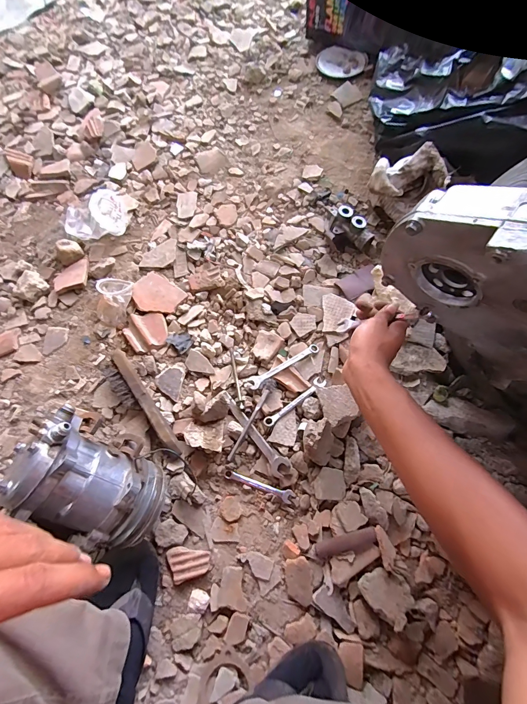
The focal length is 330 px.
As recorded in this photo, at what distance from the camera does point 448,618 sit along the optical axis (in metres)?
0.513

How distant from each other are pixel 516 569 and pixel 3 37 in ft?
5.783

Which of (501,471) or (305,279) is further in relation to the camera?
(305,279)

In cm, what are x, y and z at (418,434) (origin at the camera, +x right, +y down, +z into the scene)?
(15.3, 8.1, 33.1)

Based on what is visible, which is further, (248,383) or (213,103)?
(213,103)

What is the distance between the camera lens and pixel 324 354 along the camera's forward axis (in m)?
0.653

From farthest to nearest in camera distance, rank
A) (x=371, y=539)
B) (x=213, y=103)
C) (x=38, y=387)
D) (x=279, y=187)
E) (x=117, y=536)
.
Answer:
1. (x=213, y=103)
2. (x=279, y=187)
3. (x=38, y=387)
4. (x=371, y=539)
5. (x=117, y=536)

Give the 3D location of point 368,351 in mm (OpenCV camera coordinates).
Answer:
(126, -1, 399)

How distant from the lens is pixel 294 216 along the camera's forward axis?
0.789 meters

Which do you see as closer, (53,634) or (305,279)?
(53,634)

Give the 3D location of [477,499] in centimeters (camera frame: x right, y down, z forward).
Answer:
(17.6, 12.1, 27.5)

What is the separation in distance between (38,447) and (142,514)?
17.3cm

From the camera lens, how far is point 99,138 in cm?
87.7

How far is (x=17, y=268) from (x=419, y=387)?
879mm

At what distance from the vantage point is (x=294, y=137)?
2.846ft

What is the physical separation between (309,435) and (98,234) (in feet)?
2.094

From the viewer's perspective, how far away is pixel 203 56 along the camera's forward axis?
0.975 metres

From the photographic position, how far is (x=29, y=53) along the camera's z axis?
1.032 meters

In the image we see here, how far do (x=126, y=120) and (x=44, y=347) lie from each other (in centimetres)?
65.6

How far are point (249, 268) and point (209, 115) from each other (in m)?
0.503

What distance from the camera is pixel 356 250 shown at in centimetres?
73.8

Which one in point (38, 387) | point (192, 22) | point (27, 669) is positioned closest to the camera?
point (27, 669)

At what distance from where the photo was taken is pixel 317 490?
574mm
